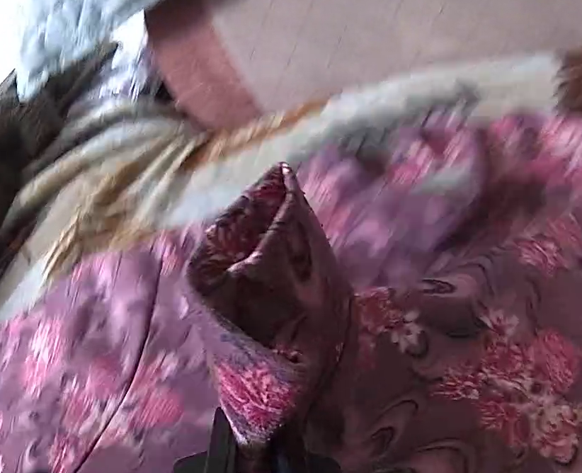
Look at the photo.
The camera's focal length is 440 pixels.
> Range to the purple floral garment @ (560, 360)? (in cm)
about 13.0 centimetres
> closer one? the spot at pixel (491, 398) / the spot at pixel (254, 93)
the spot at pixel (491, 398)
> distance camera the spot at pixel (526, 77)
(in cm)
about 26.5 centimetres
